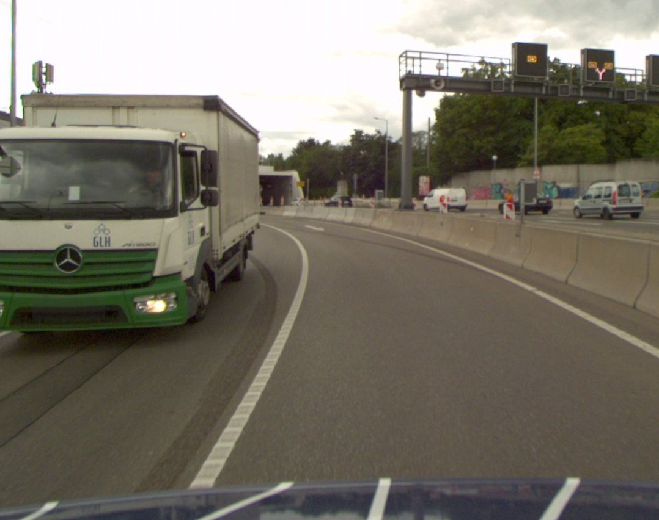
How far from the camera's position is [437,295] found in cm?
907

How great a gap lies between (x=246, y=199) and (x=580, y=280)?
615cm

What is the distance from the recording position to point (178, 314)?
6440 millimetres

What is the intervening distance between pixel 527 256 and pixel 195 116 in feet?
21.9

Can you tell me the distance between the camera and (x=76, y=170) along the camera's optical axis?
7588 mm

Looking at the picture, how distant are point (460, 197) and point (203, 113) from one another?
3661cm

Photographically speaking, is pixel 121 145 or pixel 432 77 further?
pixel 432 77

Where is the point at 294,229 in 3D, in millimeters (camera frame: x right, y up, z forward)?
(-1561, 1571, 27786)

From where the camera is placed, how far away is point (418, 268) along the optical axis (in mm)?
12252

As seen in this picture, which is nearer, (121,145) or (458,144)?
(121,145)

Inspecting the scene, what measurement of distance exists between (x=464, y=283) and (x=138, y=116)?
19.8ft

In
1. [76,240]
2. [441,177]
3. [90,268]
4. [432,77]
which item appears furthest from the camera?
[441,177]

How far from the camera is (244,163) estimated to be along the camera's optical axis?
1041cm

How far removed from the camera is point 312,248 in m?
18.1

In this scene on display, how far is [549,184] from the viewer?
4862 centimetres

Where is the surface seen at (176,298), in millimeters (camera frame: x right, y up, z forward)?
(-1632, -394, 6382)

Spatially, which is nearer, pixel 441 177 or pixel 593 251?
pixel 593 251

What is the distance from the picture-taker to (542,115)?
177 feet

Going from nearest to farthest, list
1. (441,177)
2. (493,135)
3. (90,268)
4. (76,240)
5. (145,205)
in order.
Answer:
(76,240) → (145,205) → (90,268) → (493,135) → (441,177)

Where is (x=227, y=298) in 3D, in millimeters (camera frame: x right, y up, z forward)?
(-1728, -624, 10073)

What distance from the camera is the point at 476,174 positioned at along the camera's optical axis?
61.9 m

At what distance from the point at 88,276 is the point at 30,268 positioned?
1.99ft

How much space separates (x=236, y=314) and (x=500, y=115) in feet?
211
